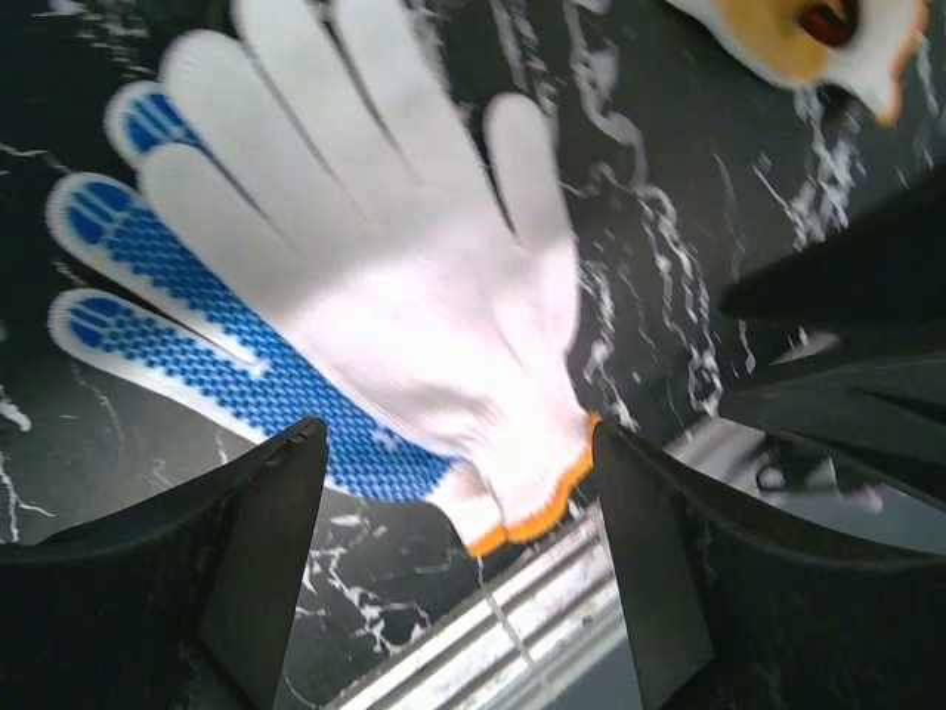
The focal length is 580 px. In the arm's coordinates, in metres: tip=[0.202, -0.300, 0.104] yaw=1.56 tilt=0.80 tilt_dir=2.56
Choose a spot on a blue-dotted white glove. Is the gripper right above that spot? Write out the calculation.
Blue-dotted white glove: pixel (218, 361)
Spot straight below the gripper: (363, 372)
Offset right in the picture ≈ -0.048 m
Offset up in the picture ≈ 0.005 m
Picture right, in the arm's axes = (cos(yaw), sin(yaw)) = (cos(1.56), sin(1.56)) = (0.011, 1.000)
Picture up, in the arm's axes = (-sin(yaw), cos(yaw)) = (-1.000, 0.011)
Move = offset right · picture right + offset up · picture up = -0.048 · (0.011, 1.000) + 0.005 · (-1.000, 0.011) = (-0.006, -0.048) m
Goal = tip + move = (0.202, -0.300) + (-0.006, -0.048) = (0.196, -0.348) m
Length of the move = √((-0.006)² + (-0.048)²) = 0.048 m
Lined up (within 0.02 m)? 0.048 ≥ 0.02, so no
